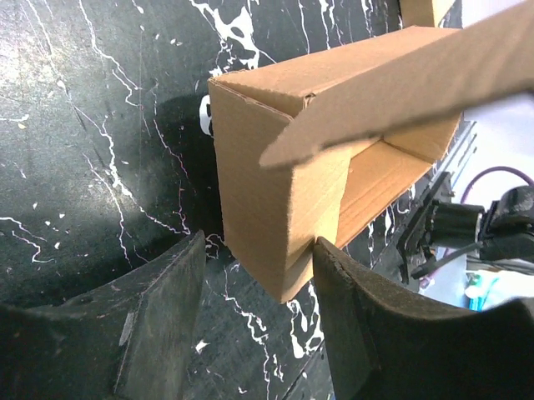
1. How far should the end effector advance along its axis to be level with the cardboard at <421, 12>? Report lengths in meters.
It's 0.267 m.
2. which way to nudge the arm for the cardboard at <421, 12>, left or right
Hmm, right.
